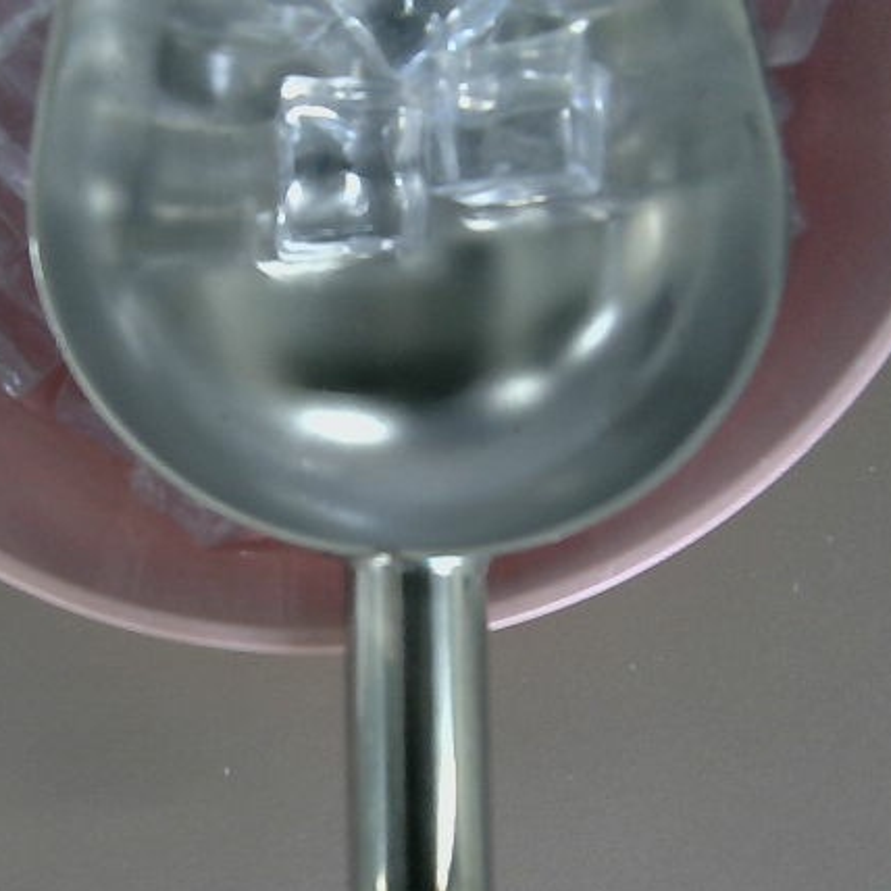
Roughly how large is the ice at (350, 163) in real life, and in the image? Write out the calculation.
Physical span ≈ 2.7 cm
Endpoints: (350, 80), (350, 257)
Span in the image = 257 - 80 = 177 px
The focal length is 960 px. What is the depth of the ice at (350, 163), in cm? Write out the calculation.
Distance = focal length × physical span / span in the image = 960 × 2.7 / 177 = 14.6 cm
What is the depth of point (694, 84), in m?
0.141
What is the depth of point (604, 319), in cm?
14.0
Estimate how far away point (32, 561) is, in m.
0.151
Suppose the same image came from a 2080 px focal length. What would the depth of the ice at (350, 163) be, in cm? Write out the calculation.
Distance = focal length × physical span / span in the image = 2080 × 2.7 / 177 = 31.7 cm
